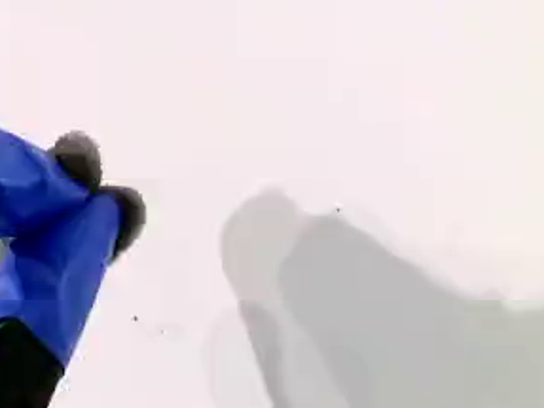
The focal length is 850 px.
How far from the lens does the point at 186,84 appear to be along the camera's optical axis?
179 mm

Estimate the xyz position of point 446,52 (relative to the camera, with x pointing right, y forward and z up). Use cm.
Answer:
(2.6, 13.1, 2.3)

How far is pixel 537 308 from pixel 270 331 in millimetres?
50

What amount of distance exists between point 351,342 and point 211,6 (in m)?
0.076

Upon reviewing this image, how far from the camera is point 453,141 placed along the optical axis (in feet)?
0.423

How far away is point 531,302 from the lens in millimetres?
118

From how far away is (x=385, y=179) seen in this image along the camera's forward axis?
0.454 ft

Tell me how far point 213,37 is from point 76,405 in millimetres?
87

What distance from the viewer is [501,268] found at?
0.121m

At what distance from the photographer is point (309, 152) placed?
151 mm

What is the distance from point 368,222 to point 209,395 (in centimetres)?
4.7

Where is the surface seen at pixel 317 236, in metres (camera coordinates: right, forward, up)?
(0.008, 0.147, -0.005)

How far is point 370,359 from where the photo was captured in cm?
13.7

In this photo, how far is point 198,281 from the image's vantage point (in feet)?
0.553

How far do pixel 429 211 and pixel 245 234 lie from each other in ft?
0.132

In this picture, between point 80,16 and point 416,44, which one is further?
point 80,16

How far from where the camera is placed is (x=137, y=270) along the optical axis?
0.603 ft

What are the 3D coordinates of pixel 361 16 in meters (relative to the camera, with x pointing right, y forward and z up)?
(0.015, 0.144, 0.031)

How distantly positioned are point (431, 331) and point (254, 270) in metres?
0.038

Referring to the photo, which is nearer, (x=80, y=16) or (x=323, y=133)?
(x=323, y=133)
